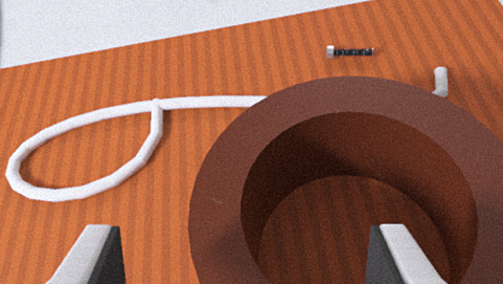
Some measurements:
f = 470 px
To center the bolt on the tool axis, the gripper moves 57 millimeters to the right and 16 millimeters up.
Comparing distances from the fingertips to the point at (67, 171) and to the roll of tape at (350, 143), the shorter one belongs to the roll of tape.
The range from the camera to the bolt is 258 millimeters.
To bring the tool in line with the point at (291, 177), nudge it right.
Along where the gripper points, the separation between its tips and the point at (291, 177) is 78 millimeters.
